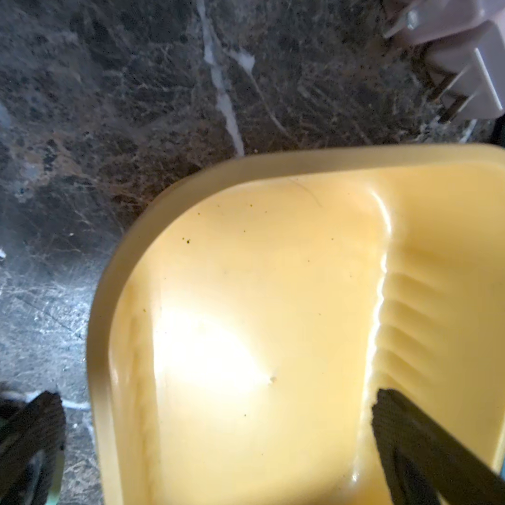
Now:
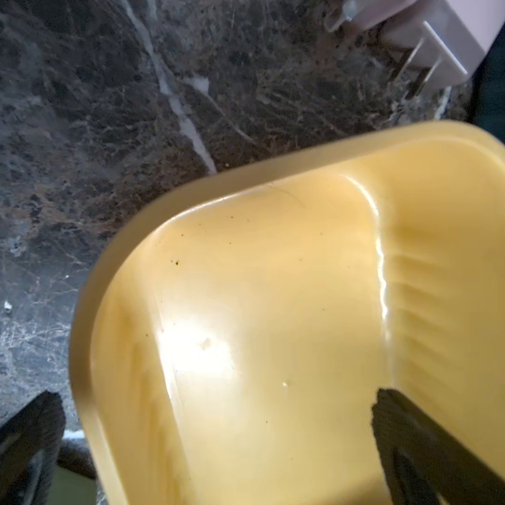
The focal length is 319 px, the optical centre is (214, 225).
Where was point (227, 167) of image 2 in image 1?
[257, 153]
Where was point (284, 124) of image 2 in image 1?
[318, 121]
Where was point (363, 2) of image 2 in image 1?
[425, 15]
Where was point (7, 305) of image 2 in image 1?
[1, 253]
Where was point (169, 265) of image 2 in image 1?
[180, 242]
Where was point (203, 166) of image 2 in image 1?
[232, 148]
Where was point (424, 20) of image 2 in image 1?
[476, 47]
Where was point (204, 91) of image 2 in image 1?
[248, 69]
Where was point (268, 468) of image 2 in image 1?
[237, 460]
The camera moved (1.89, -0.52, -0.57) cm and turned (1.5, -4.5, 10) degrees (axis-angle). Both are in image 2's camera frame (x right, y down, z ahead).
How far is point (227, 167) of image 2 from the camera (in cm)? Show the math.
Same point in image 1: (257, 153)
Lens distortion: small
Corrected for the turn = (257, 153) rotated by (-1.5, 4.5, -10) degrees = (270, 152)
Disparity in x = 270 - 227 = 43 px
Pixels from centre = 270 - 214 = 56 px
Depth = (focal length · move right - pixels from centre · move ahead) / disparity = (319 · 1.89 - 56 · (-0.57)) / 43 = (602.91 - (-31.92)) / 43 = 634.83 / 43 = 14.8 cm
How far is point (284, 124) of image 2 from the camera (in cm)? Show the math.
Same point in image 1: (318, 121)
Lens distortion: small, but non-square pixels can throw off triangulation
Depth ≈ 15.4 cm
